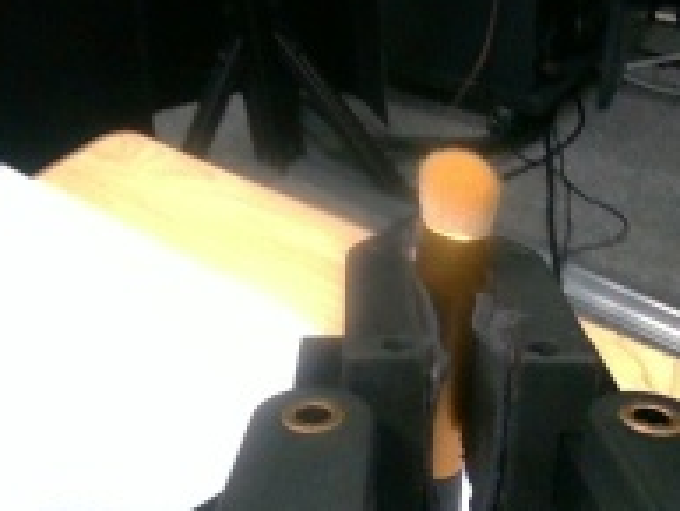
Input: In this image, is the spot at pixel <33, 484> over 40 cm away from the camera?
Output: no
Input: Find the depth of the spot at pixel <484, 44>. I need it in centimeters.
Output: 150.9 cm
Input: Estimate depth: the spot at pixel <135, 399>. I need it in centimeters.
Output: 36.2 cm
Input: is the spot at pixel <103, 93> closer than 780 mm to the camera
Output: no
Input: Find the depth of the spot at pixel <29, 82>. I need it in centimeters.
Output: 127.1 cm
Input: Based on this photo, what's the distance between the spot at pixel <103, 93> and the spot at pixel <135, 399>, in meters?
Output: 1.134 m
